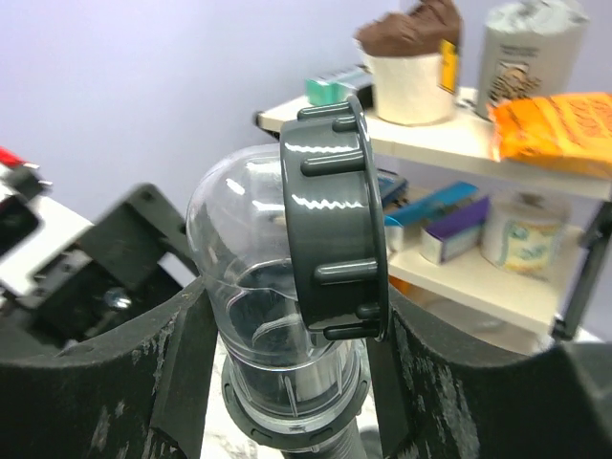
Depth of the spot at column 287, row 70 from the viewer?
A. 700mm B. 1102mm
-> A.
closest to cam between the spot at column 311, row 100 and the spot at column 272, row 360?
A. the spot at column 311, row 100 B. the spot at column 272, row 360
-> B.
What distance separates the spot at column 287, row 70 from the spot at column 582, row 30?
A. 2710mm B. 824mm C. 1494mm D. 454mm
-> D.
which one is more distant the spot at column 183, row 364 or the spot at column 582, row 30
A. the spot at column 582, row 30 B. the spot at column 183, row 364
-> A.
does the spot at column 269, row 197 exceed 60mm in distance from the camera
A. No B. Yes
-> B.
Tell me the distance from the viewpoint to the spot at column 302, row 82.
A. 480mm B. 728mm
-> B.
